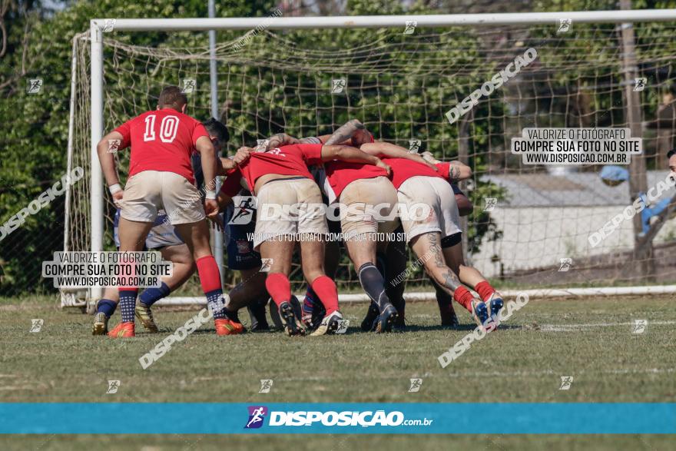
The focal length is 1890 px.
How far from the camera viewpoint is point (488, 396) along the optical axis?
27.4 feet

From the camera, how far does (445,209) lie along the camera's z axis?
14727 millimetres

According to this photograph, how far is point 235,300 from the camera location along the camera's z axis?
15391 mm

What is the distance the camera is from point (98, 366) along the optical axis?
1066 centimetres

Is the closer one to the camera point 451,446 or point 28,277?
point 451,446

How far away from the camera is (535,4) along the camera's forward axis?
4322 centimetres

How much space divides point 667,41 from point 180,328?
16.2m

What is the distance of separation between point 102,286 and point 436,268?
22.5 feet

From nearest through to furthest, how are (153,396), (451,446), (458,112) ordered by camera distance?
(451,446), (153,396), (458,112)

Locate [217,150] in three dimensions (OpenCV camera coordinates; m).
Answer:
(-1.00, -0.63, 15.71)

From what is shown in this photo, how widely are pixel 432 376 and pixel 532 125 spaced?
3010 cm

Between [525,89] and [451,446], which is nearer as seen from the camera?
[451,446]

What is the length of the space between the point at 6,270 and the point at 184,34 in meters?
4.49

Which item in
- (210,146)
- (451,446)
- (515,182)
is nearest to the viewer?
(451,446)

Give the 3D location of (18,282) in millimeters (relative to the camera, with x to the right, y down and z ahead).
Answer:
(-4430, 789, 26250)

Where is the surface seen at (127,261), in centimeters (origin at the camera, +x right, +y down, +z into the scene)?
(-159, 27, 1427)

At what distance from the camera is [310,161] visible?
49.1 ft

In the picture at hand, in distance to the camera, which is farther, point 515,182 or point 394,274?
point 515,182

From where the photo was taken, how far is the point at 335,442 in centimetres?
681

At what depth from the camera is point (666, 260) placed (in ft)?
125

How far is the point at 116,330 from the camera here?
14648 millimetres

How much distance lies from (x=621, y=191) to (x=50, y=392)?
147ft

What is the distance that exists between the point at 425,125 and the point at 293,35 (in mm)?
2711
